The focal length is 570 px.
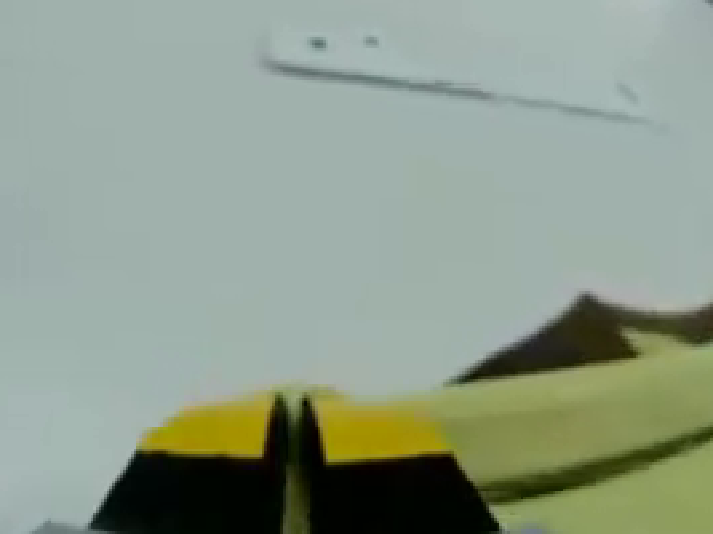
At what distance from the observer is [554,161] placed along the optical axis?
10.91 inches

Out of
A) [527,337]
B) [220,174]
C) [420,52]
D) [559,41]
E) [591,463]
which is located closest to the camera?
[591,463]

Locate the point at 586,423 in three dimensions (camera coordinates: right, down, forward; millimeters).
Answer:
(64, 46, 146)

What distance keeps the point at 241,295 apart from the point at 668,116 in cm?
33.9

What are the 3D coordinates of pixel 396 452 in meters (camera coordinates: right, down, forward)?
(0.008, 0.033, 0.096)

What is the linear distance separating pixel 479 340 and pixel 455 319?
0.037 ft

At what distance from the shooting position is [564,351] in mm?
189

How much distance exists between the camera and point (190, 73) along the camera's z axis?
251mm

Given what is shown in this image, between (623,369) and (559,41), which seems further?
(559,41)

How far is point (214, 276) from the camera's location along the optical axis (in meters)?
0.181

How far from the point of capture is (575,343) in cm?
19.3

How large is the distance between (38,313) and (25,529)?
6.8 cm

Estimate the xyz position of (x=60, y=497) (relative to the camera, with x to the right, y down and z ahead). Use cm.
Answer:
(-7.2, 6.3, 12.2)

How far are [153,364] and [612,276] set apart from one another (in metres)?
0.185

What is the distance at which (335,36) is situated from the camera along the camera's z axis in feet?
1.004

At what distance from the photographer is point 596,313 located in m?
0.205

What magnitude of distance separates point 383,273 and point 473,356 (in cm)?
4.3

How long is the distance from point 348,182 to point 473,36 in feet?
0.636

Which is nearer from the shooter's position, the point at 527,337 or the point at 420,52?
the point at 527,337

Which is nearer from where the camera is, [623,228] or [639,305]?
[639,305]

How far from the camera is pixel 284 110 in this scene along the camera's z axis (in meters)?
0.249

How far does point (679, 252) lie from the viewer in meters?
0.255

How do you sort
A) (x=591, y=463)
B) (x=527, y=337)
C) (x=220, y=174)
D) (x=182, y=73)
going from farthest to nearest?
(x=182, y=73) > (x=220, y=174) > (x=527, y=337) > (x=591, y=463)
